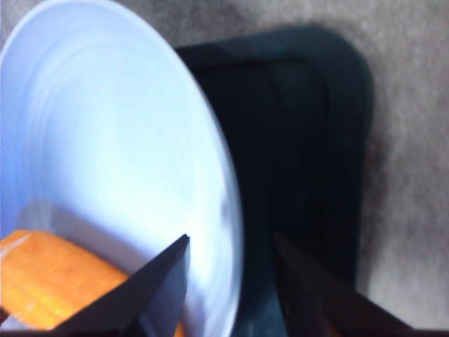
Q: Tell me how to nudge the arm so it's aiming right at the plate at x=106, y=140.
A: 2.6 in left / 0.9 in up.
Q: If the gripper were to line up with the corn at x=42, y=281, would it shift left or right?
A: Left.
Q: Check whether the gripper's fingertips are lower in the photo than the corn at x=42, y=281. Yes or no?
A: No.
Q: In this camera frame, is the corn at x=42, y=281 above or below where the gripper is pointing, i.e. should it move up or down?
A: Down.
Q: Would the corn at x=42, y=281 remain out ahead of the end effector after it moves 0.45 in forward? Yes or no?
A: Yes.
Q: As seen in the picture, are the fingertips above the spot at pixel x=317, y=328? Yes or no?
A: Yes.
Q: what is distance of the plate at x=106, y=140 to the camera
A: 6.7 in.
